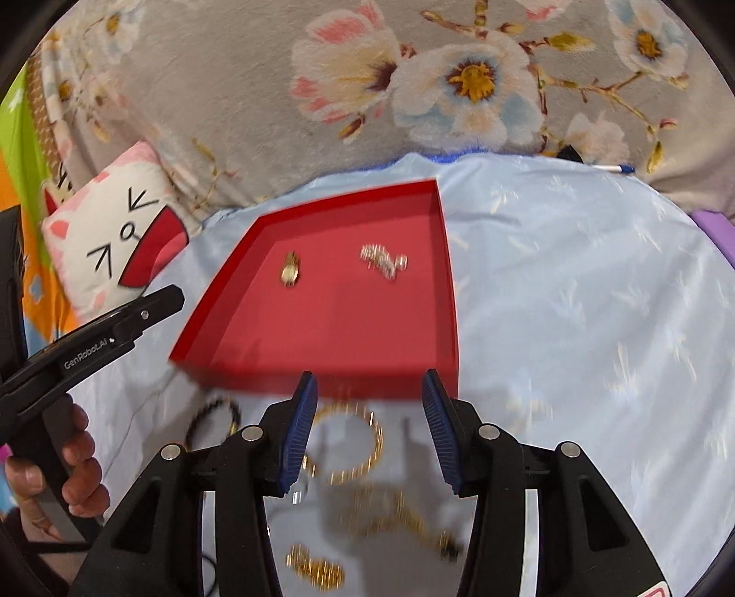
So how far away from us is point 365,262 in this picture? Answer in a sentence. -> From the viewpoint of this photo, point 365,262 is 304 millimeters away.
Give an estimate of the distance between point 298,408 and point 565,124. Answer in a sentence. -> As the crow flies, point 298,408 to point 565,124 is 488 millimeters.
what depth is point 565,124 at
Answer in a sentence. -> From the viewpoint of this photo, point 565,124 is 284 millimeters away.
